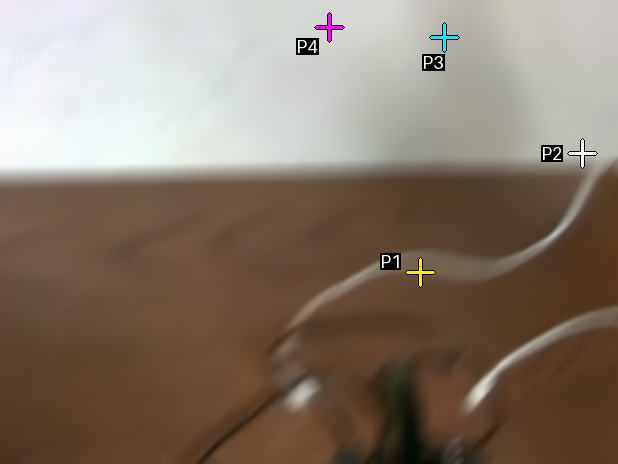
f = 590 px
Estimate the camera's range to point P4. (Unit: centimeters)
59.6 centimetres
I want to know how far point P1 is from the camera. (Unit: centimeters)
68.7 centimetres
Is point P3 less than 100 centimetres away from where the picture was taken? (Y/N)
Y
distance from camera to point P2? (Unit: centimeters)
97.6 centimetres
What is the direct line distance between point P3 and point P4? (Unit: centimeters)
14.7 centimetres
